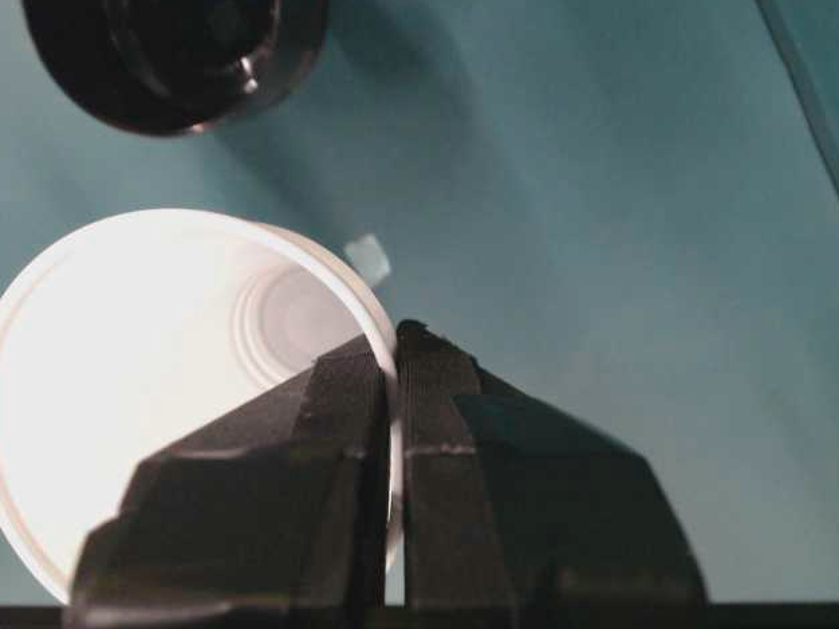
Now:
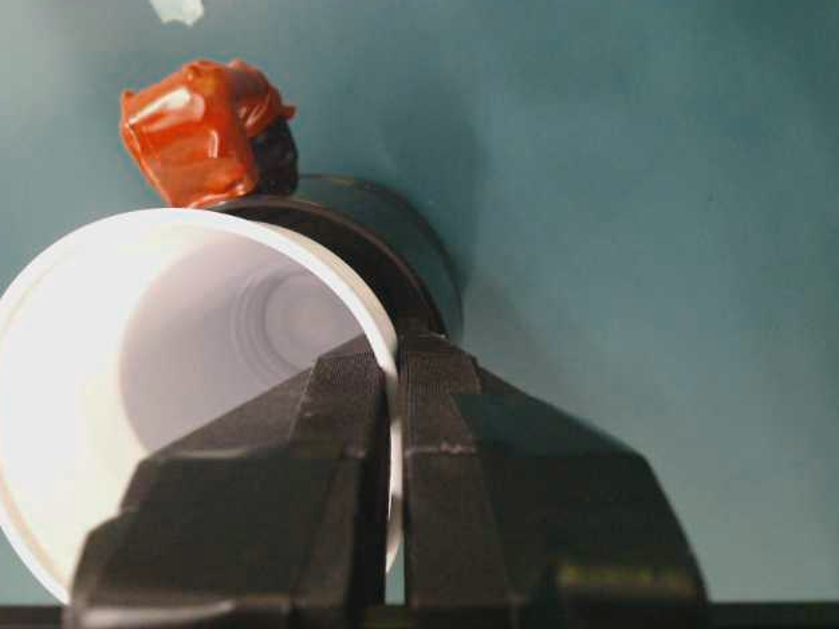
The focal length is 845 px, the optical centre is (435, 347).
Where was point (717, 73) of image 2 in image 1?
out of view
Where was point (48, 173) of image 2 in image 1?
out of view
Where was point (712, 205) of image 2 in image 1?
out of view
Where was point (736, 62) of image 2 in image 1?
out of view
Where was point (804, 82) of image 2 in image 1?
out of view
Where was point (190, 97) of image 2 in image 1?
out of view
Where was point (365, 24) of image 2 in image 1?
out of view
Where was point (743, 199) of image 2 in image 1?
out of view
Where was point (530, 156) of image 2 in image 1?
out of view
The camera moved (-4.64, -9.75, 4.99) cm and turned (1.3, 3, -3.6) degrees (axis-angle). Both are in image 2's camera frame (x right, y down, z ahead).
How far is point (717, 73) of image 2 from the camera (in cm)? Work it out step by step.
In image 1: out of view, so can't triangulate
Estimated depth ≈ 20.7 cm
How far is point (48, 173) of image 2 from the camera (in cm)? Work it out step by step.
In image 1: out of view, so can't triangulate
Estimated depth ≈ 22.8 cm
